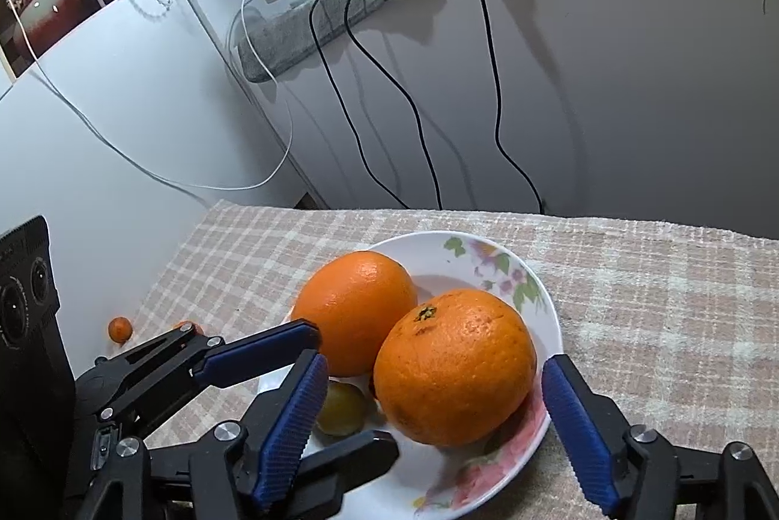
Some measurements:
The range from the camera to the plate at (430, 486) is 146 mm.
A grasp on the large orange at (457, 364) requires a jaw opening of about 67 mm.
By my estimate, the large orange at (457, 364) is 131 mm from the camera.
